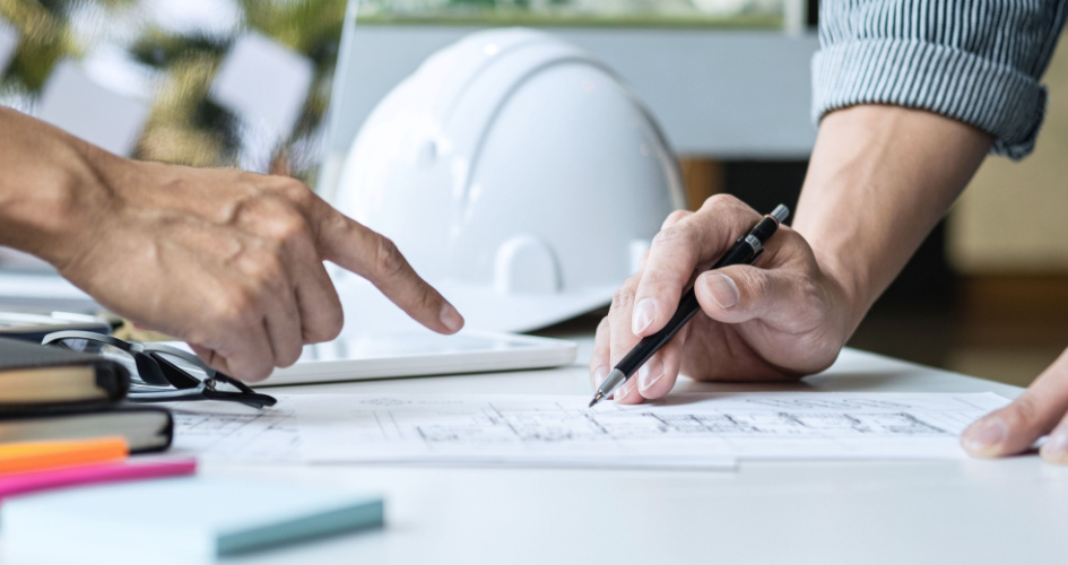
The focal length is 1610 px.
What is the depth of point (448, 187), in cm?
116.0
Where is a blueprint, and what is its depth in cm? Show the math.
Position in the image: (630, 426)
Edge pixels: (302, 432), (1003, 403)
Span in pixels = √((1003 - 302)² + (432 - 403)²) = 702 px
Real span ≈ 31.0 cm
Depth = focal length × real span / span in pixels = 1610 × 31.0 / 702 = 71.1 cm
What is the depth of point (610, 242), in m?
1.170
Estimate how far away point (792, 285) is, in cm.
82.9
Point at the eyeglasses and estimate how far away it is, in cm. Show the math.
Position in the image: (161, 371)
Edge pixels: (48, 335), (274, 405)
Span in pixels = √((274 - 48)² + (405 - 335)²) = 237 px
Real span ≈ 11.3 cm
Depth = focal length × real span / span in pixels = 1610 × 11.3 / 237 = 76.8 cm
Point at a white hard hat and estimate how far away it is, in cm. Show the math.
Position in the image: (511, 181)
Edge pixels: (335, 198), (674, 164)
Span in pixels = √((674 - 335)² + (198 - 164)²) = 341 px
Real span ≈ 24.6 cm
Depth = focal length × real span / span in pixels = 1610 × 24.6 / 341 = 116.1 cm
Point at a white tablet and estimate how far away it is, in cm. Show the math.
Position in the image: (420, 356)
Edge pixels: (255, 383), (574, 347)
Span in pixels = √((574 - 255)² + (383 - 347)²) = 321 px
Real span ≈ 18.1 cm
Depth = focal length × real span / span in pixels = 1610 × 18.1 / 321 = 90.8 cm
